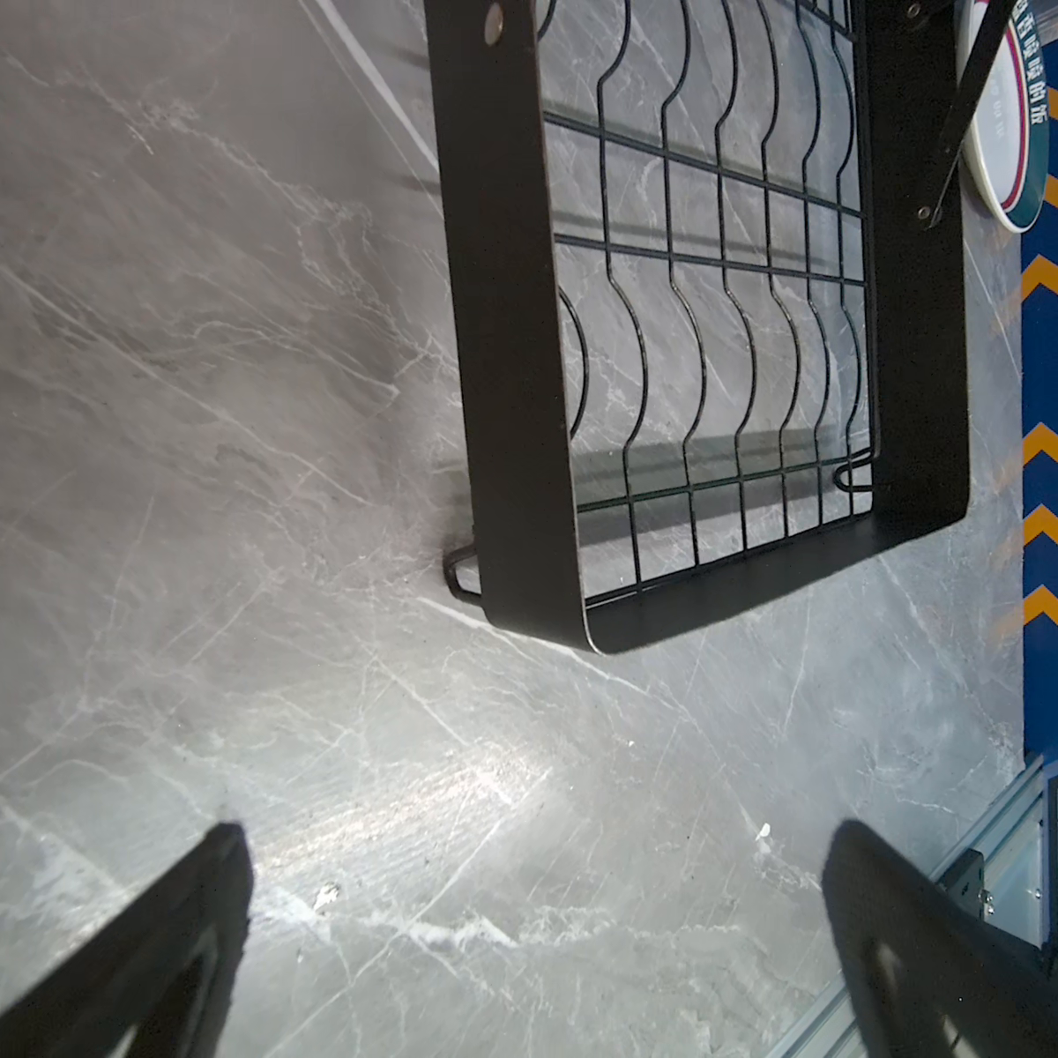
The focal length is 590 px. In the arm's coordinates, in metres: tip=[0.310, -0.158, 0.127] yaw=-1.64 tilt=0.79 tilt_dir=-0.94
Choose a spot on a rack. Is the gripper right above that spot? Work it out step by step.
Rack: at (510, 367)
Where the gripper would land: (326, 696)
Error right in the image ~ 0.031 m
Error up in the image ~ 0.089 m
Image right, in the arm's axes = (cos(yaw), sin(yaw)) = (cos(-1.64), sin(-1.64)) = (-0.069, -0.998)
Image up, in the arm's axes = (-sin(yaw), cos(yaw)) = (0.998, -0.069)
Move = error right * image right + error up * image up = 0.031 * (-0.069, -0.998) + 0.089 * (0.998, -0.069) = (0.087, -0.037) m
Goal = tip + move = (0.310, -0.158) + (0.087, -0.037) = (0.397, -0.195) m
Distance to move = sqrt(0.087**2 + (-0.037)**2) = 0.095 m
Lined up (within 0.02 m)? 0.095 >= 0.02, so no
